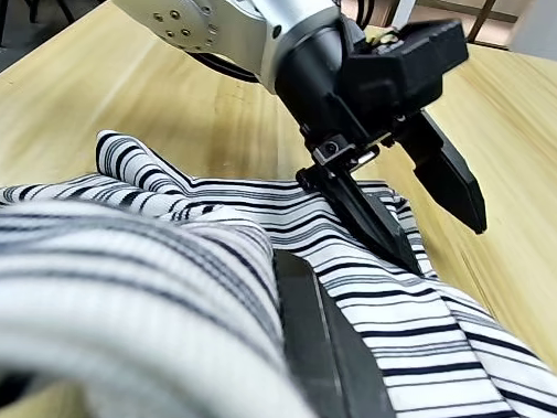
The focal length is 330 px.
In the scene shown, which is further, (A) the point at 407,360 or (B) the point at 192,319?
(A) the point at 407,360

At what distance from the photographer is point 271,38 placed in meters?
0.191

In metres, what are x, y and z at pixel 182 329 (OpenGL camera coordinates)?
(-0.018, -0.022, -0.059)

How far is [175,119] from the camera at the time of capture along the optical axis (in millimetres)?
301

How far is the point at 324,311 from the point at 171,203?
0.350 ft

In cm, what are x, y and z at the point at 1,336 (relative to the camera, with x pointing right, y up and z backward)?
(-5.3, -2.4, -6.0)

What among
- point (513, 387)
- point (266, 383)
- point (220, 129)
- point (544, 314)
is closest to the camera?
point (266, 383)

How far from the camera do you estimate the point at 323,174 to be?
190 millimetres

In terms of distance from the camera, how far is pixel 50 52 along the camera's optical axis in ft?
1.180

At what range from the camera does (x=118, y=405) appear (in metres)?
0.057

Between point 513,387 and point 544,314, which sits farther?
point 544,314

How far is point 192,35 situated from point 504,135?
1.162 feet

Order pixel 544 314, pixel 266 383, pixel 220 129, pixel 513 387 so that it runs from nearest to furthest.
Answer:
1. pixel 266 383
2. pixel 513 387
3. pixel 544 314
4. pixel 220 129

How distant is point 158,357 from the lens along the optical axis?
5.6cm

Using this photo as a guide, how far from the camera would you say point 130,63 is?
36.8cm

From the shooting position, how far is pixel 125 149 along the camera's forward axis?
0.652 ft

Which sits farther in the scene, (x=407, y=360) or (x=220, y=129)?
(x=220, y=129)

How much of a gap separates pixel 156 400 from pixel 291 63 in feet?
0.589

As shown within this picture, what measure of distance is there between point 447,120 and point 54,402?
42.6 cm

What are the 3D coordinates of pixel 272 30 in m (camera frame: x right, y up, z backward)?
(-0.003, 0.096, -0.190)

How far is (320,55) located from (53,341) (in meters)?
0.178

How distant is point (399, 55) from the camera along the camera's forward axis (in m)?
0.154
